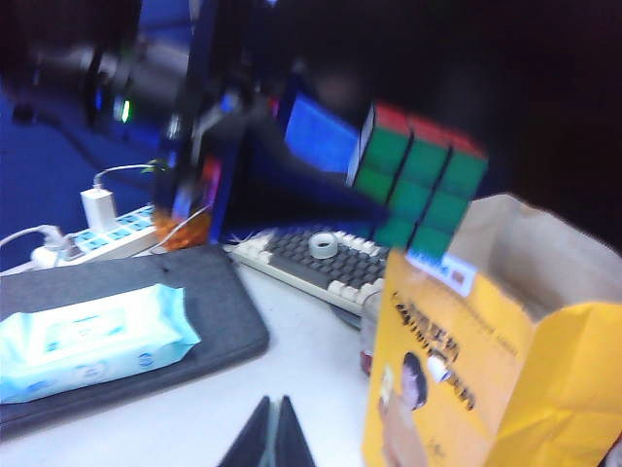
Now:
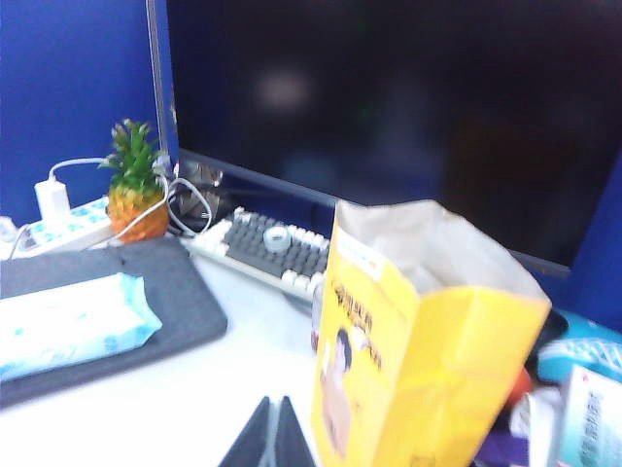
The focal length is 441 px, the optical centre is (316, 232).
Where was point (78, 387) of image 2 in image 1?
[112, 405]
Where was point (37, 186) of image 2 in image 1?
[83, 194]
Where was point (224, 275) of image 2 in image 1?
[268, 286]
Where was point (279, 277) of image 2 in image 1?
[325, 288]
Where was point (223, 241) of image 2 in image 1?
[266, 248]
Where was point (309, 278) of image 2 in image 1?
[358, 289]
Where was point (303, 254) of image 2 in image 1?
[351, 262]
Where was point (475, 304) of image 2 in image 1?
[576, 339]
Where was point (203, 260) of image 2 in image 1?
[246, 268]
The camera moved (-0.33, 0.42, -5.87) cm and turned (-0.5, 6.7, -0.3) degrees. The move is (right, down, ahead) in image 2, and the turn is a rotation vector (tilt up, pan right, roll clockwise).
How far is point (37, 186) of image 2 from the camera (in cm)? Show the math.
Match in image 1: (83, 194)
Lens distortion: small
Corrected for the turn = (83, 194) rotated by (0.5, -6.7, 0.3) degrees = (12, 186)
Shift in x = 12 - 37 = -25 px
Pixels from centre = 12 - 316 = -304 px
Depth = (focal length * move right - pixels from centre * move ahead) / shift = (441 * (-0.33) - (-304) * (-5.87)) / (-25) = (-145.53 - 1784.48) / (-25) = -1930.01 / (-25) = 77.2 cm
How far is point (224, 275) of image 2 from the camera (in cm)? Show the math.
Match in image 1: (268, 286)
Lens distortion: small
Corrected for the turn = (268, 286) rotated by (0.5, -6.7, 0.3) degrees = (215, 283)
Shift in x = 215 - 224 = -9 px, too small to triangulate
Estimated depth ≈ 77.4 cm
